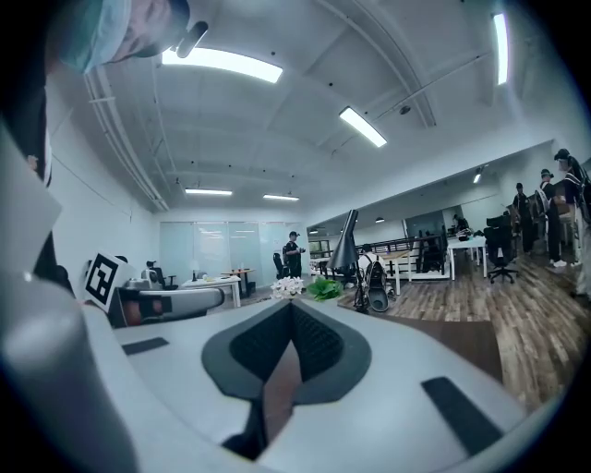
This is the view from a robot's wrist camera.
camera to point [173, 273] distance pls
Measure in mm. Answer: around 3360 millimetres
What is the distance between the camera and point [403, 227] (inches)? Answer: around 197.6 inches
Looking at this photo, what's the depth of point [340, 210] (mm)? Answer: around 4635 millimetres
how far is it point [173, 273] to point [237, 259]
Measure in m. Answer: around 2.124 metres
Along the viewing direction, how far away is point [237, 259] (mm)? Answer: around 4437 millimetres
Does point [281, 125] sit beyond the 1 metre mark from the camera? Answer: yep
